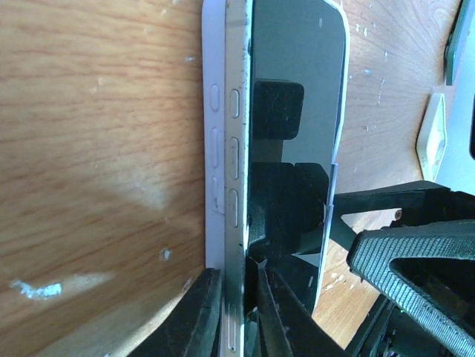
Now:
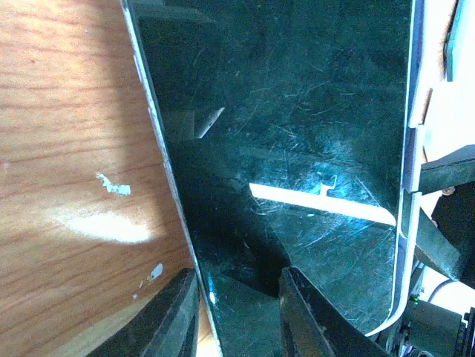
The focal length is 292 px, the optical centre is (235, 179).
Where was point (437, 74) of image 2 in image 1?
[436, 78]
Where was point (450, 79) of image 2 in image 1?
[449, 83]
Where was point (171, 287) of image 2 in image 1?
on the gripper
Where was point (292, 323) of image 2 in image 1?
on the gripper
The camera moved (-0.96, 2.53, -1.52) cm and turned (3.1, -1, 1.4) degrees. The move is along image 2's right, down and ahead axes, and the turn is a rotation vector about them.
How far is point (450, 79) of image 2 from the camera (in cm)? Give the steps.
In image 1: (449, 83)
Lens distortion: small
Corrected for the turn = (449, 83) rotated by (-3.1, 1, -1.4) degrees = (451, 94)
Disparity in y = 94 − 79 = 15 px
Pixels from centre = 94 − 179 = -85 px
Depth = (focal length × move down − pixels from centre × move ahead) / disparity = (292 × 2.53 − (-85) × (-1.52)) / 15 = (738.76 − 129.2) / 15 = 609.56 / 15 = 40.6 cm
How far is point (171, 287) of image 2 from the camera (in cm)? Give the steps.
In image 1: it moves with the camera, so can't triangulate
Estimated depth ≈ 7.6 cm
